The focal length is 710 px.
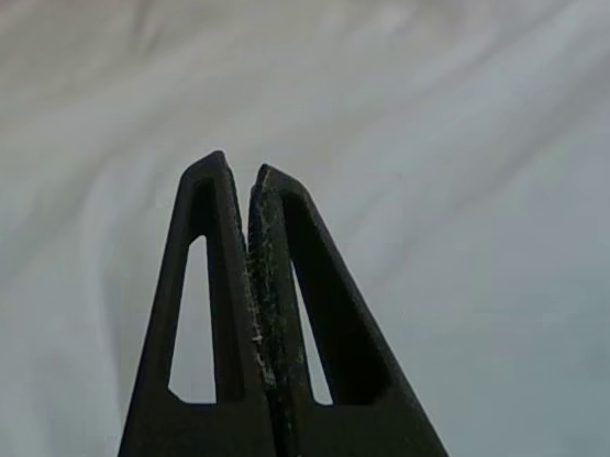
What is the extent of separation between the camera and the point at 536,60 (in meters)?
0.543

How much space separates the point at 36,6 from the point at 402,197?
80.5cm

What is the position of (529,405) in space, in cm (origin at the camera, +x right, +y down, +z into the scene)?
(10.0, 8.0, 33.8)

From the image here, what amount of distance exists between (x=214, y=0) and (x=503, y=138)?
51.7cm

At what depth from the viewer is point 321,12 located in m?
0.751

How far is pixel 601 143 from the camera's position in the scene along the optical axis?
1.384 feet

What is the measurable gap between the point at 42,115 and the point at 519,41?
1.247 feet

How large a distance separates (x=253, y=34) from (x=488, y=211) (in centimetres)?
38.5

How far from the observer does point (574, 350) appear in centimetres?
34.9

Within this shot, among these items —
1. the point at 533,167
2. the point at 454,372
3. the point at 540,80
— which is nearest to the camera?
the point at 454,372

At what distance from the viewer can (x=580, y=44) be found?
567mm

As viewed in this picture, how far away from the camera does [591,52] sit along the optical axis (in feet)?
1.806

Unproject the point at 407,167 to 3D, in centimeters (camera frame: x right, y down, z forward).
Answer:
(5.8, -3.6, 42.8)

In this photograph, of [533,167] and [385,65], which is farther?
[385,65]

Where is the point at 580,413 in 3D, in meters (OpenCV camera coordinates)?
(0.123, 0.084, 0.342)

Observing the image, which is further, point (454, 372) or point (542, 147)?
point (542, 147)

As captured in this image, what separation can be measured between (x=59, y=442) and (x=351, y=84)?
328 millimetres

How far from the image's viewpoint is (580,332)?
353 millimetres

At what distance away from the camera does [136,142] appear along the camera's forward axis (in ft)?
1.500

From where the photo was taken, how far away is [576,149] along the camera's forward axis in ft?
1.367

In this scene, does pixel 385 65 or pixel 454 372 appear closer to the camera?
pixel 454 372

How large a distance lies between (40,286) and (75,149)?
149 millimetres

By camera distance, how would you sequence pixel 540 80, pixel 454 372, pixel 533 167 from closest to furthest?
pixel 454 372, pixel 533 167, pixel 540 80
